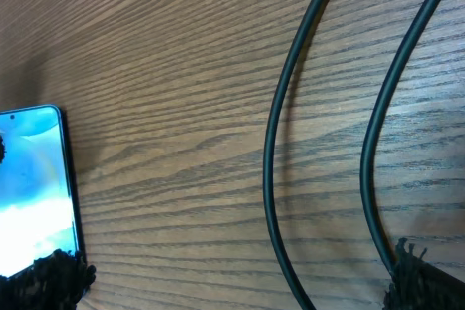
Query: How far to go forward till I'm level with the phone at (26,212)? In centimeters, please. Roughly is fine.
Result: 14 centimeters.
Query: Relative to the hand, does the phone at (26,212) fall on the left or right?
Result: My answer: left.
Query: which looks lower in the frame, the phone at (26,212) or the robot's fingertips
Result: The robot's fingertips are lower in the frame.
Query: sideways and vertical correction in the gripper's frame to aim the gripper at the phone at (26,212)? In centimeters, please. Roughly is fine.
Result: Go 17 centimeters to the left and 8 centimeters down.
